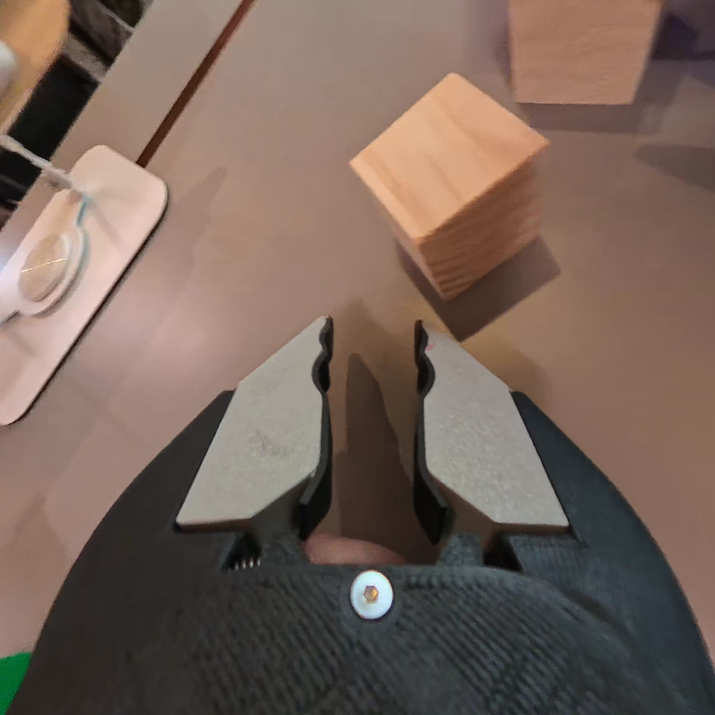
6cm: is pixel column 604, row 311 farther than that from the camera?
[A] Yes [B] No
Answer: A
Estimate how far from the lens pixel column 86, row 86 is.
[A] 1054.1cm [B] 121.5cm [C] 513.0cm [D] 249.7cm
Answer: B
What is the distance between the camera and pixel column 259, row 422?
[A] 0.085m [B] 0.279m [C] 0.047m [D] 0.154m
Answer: A
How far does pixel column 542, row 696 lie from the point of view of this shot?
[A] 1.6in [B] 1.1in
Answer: A
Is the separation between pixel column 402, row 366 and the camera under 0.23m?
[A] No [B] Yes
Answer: B
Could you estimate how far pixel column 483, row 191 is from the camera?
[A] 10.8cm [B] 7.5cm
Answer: A
